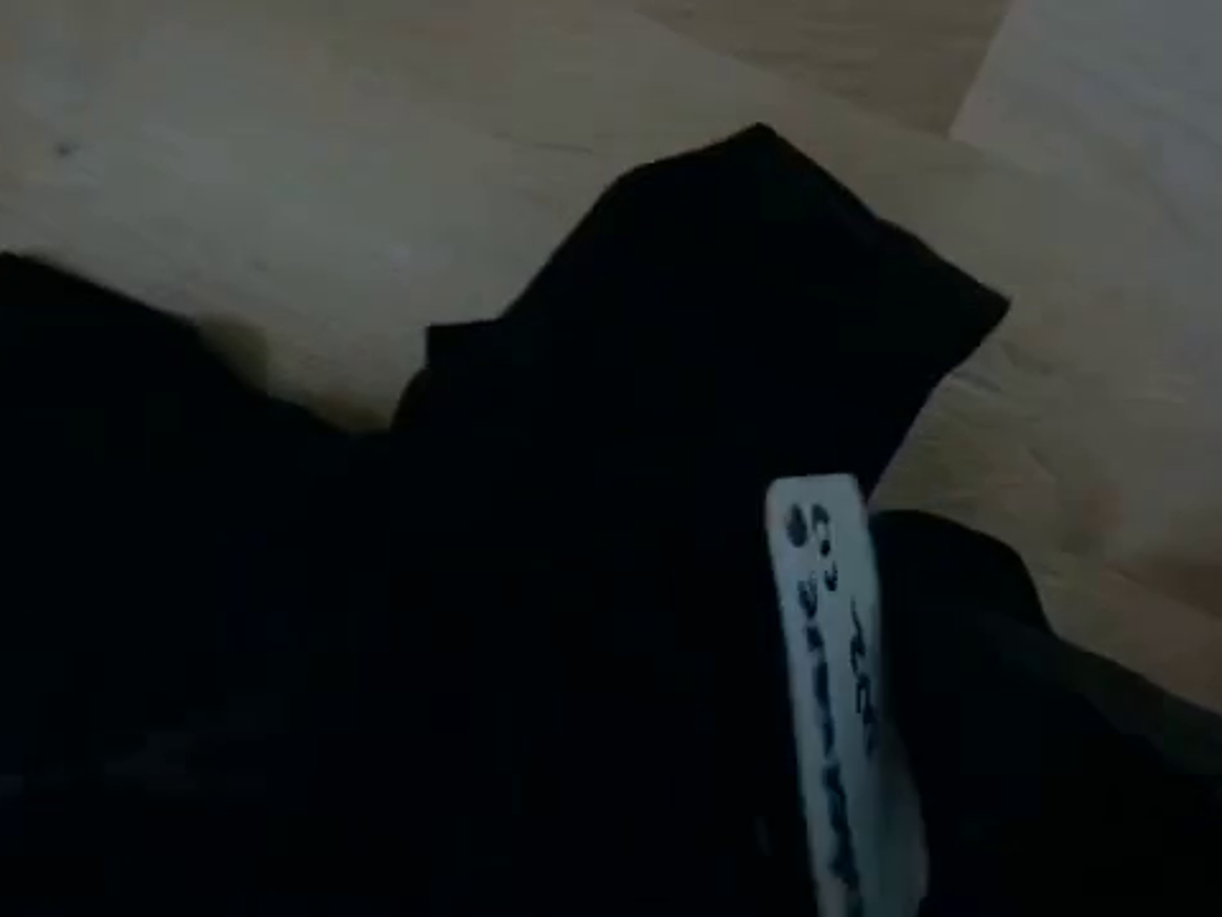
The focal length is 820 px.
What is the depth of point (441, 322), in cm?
11.9
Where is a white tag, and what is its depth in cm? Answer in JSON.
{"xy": [861, 811], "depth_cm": 9.5}
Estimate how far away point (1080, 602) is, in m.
0.116
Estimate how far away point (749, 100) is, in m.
0.108
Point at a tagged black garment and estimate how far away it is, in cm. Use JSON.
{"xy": [454, 574], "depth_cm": 10.2}
